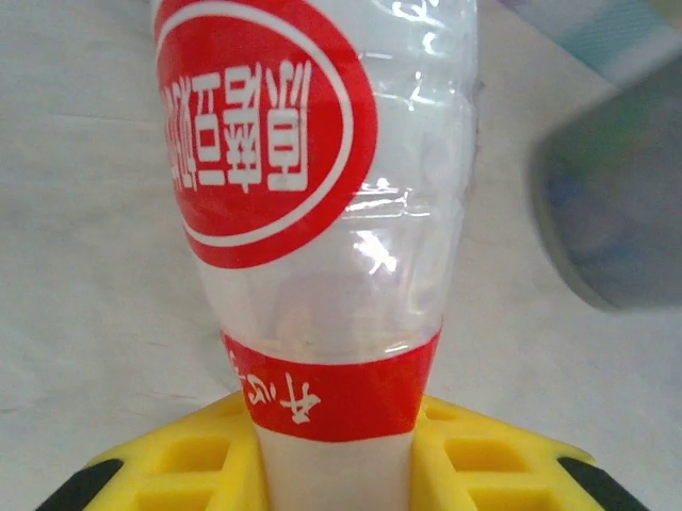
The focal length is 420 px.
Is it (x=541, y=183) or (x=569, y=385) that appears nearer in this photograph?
(x=569, y=385)

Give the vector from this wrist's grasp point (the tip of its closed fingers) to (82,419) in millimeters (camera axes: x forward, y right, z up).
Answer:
(102, -120, -42)

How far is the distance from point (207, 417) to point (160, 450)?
12 millimetres

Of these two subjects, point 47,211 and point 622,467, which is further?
point 622,467

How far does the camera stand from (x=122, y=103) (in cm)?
24.2

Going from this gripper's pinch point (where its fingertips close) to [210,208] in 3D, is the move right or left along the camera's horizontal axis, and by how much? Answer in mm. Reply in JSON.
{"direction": "left", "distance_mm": 19}

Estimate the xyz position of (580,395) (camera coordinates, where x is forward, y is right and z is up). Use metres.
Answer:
(0.376, 0.222, -0.126)

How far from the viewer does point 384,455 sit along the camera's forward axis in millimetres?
67

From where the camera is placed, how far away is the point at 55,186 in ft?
0.704

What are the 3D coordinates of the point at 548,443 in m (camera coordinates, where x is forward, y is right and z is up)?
(0.067, 0.035, -0.030)

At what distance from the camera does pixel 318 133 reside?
0.183ft

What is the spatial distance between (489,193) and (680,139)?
0.459ft

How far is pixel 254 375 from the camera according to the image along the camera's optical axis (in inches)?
2.60

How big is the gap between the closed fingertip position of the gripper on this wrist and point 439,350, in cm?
23.3

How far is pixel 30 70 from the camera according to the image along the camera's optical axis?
0.731 ft

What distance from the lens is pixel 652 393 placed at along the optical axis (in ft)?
1.423

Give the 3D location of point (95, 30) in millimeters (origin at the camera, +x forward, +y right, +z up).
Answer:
(246, -142, 135)

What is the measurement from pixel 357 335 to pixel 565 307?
40.3 centimetres

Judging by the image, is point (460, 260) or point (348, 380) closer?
point (348, 380)

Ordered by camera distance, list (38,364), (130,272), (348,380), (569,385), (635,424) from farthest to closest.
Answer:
(635,424), (569,385), (130,272), (38,364), (348,380)

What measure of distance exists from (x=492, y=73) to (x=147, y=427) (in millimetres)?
451

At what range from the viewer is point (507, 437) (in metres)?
0.069

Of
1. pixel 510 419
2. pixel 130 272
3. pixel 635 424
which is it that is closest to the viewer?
pixel 130 272

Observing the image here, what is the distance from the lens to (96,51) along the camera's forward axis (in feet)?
0.796

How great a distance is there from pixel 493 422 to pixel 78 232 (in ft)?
0.713

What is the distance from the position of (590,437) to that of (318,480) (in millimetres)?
400

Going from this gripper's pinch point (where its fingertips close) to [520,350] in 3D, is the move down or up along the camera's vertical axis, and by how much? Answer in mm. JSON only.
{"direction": "down", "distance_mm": 44}
